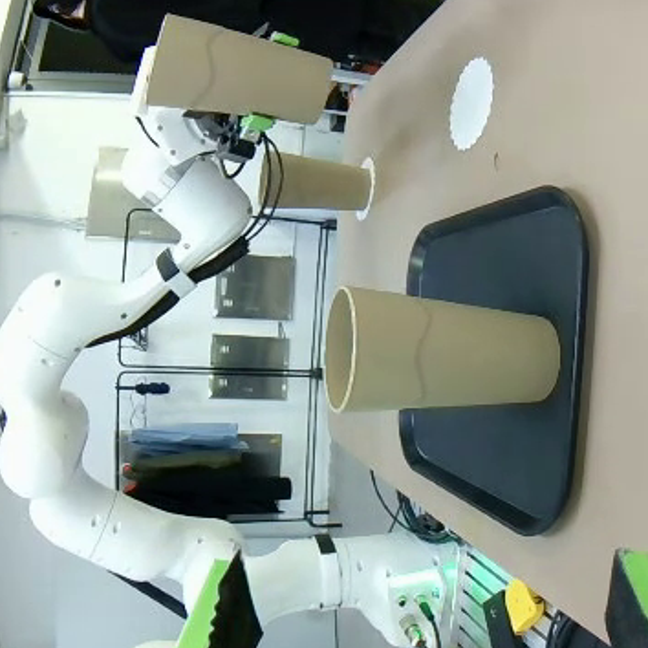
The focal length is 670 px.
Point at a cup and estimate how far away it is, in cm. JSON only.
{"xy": [399, 350], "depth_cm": 42.1}
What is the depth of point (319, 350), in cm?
423.4
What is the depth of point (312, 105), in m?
0.56
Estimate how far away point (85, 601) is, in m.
3.83
